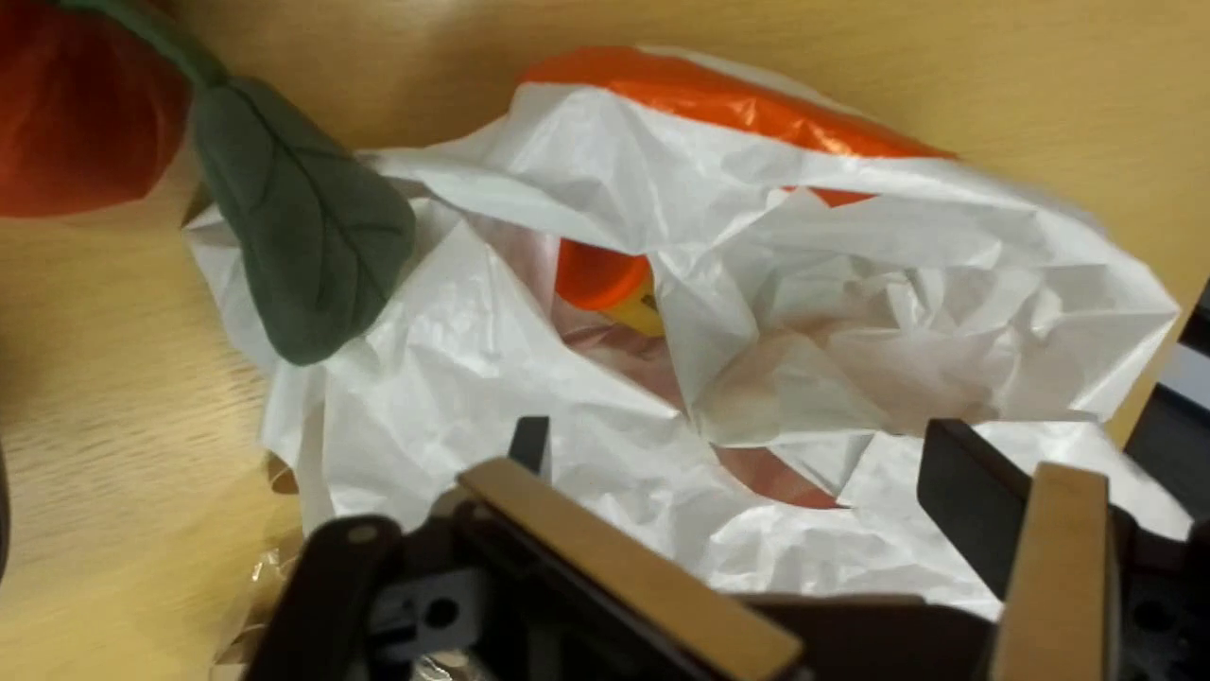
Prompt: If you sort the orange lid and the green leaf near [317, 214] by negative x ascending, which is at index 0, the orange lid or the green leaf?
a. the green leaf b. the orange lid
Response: b

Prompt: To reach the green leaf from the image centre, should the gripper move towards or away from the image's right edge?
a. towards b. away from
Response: b

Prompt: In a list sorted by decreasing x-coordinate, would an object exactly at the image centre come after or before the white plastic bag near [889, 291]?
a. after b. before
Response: a

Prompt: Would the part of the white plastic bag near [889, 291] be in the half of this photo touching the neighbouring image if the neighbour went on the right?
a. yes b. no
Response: a

